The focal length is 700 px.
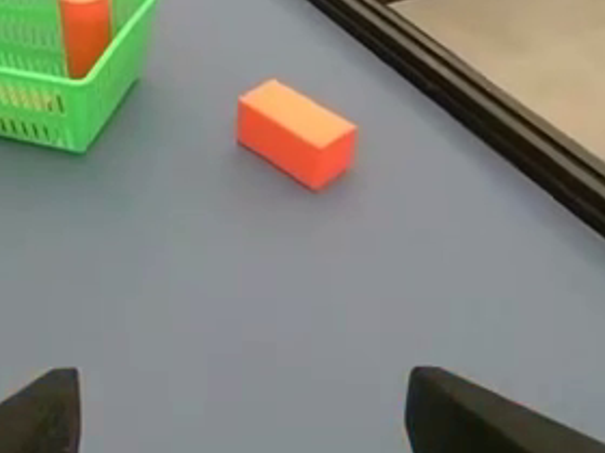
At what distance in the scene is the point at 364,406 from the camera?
0.286 metres

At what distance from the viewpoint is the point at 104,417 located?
10.45 inches

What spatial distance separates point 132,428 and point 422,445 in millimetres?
188

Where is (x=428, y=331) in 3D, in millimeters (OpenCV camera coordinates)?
(54, 47, 318)

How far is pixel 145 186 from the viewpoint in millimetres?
366

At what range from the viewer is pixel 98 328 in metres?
0.295

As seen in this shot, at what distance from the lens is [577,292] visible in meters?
0.347

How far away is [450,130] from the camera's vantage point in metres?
0.430

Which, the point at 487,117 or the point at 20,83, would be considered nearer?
the point at 20,83

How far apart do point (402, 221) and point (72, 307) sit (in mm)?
171

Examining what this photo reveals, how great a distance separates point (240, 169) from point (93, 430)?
0.173 m

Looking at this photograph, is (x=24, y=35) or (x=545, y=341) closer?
(x=545, y=341)

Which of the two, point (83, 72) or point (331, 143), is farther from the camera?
point (83, 72)

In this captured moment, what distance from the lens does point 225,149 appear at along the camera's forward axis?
0.395m

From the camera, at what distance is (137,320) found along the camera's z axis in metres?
0.302

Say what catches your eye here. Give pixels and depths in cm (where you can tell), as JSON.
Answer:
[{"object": "salmon block", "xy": [297, 128], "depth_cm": 36.7}, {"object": "green tray", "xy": [7, 50]}]

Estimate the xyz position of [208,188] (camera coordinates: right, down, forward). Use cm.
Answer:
(-5.1, -2.0, 37.0)

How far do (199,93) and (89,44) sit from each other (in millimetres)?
72
